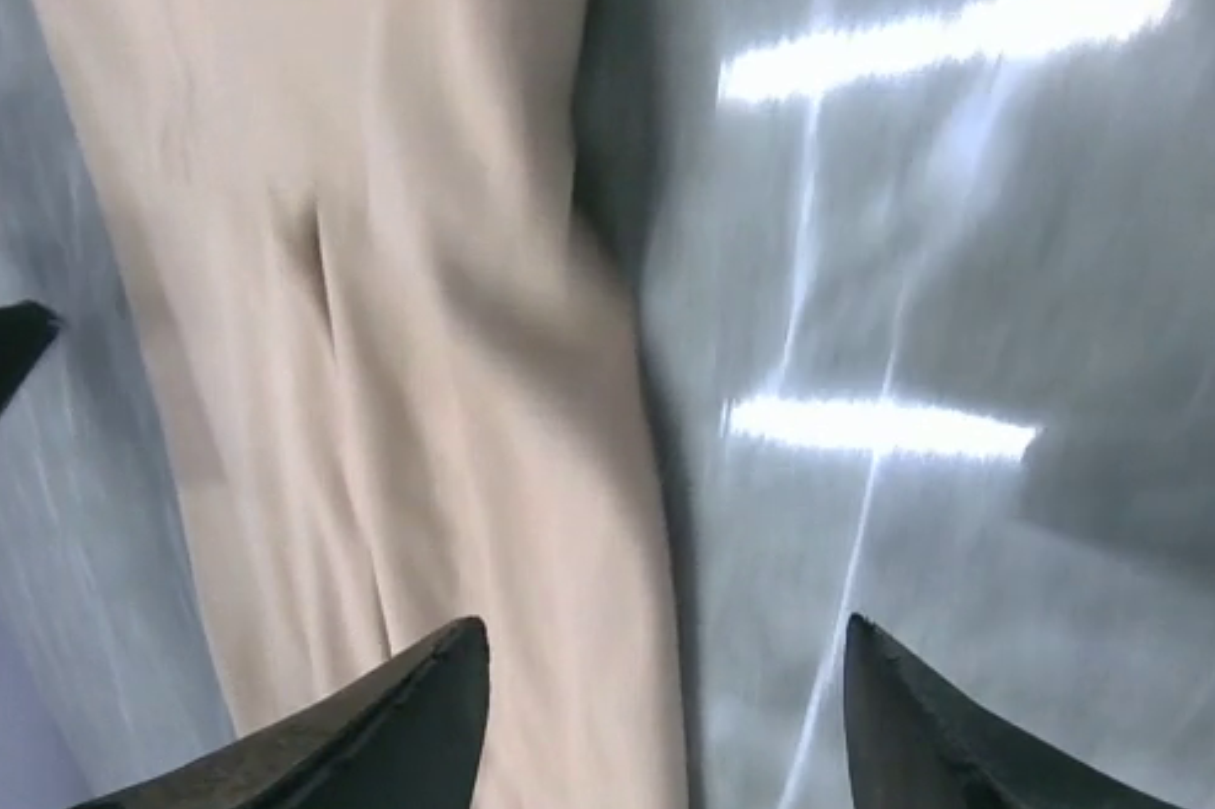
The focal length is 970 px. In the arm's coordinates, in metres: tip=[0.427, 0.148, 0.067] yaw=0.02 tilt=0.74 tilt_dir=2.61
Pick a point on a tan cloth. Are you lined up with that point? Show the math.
Tan cloth: at (323, 121)
Where the gripper would land if lowered straight down: (837, 513)
Gap right in the image ≈ -0.135 m
Gap up in the image ≈ 0.062 m
Image right, in the arm's axes = (cos(yaw), sin(yaw)) = (cos(0.02), sin(0.02)) = (1.000, 0.020)
Image up, in the arm's axes = (-sin(yaw), cos(yaw)) = (-0.020, 1.000)
Move = gap right × image right + gap up × image up = -0.135 × (1.000, 0.020) + 0.062 × (-0.020, 1.000) = (-0.136, 0.059) m
Goal = tip + move = (0.427, 0.148) + (-0.136, 0.059) = (0.291, 0.207) m
Distance to move = √((-0.136)² + 0.059²) = 0.148 m
Lined up (within 0.02 m)? 0.148 ≥ 0.02, so no
